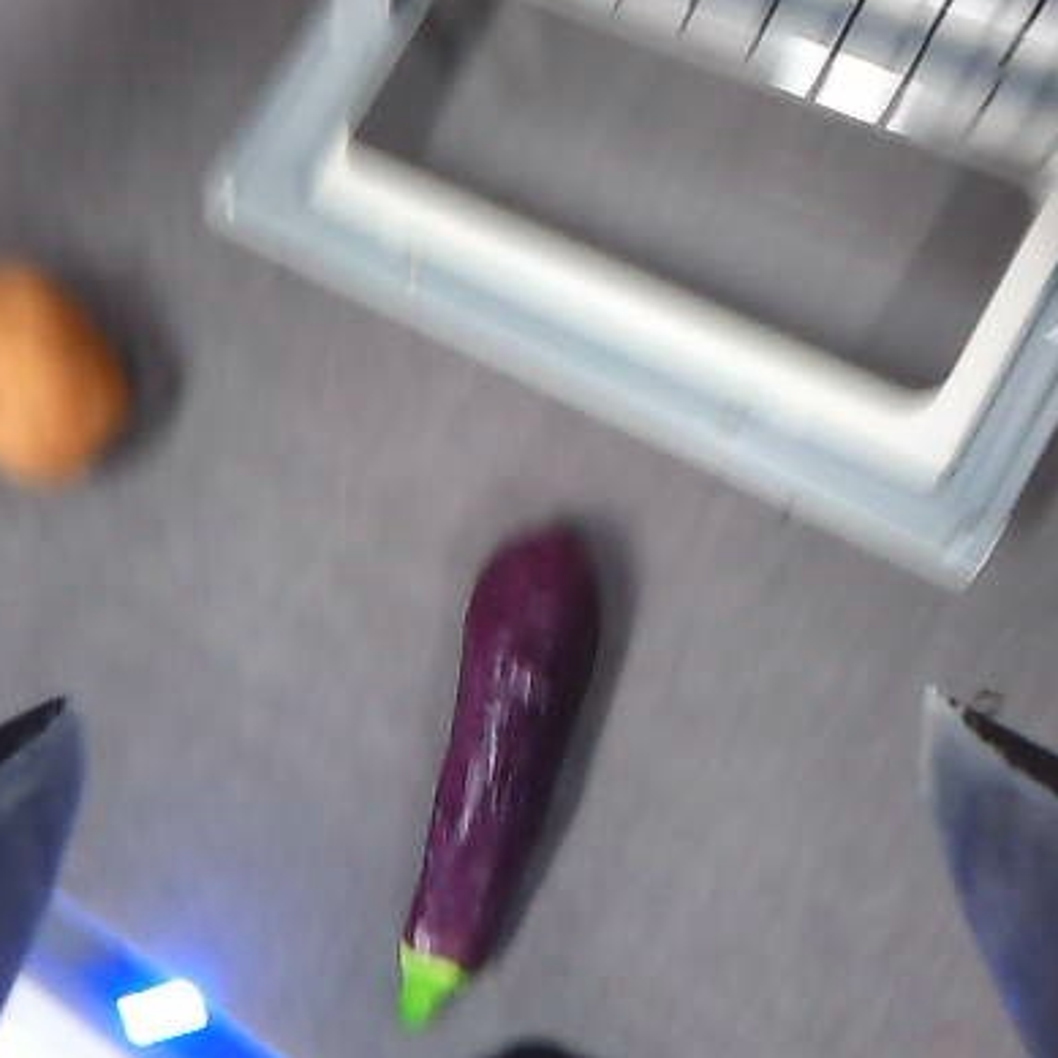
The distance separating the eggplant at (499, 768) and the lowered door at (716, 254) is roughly 19.8 cm.
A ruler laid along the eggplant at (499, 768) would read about 15.3 cm.
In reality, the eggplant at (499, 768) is 3.7 cm wide.
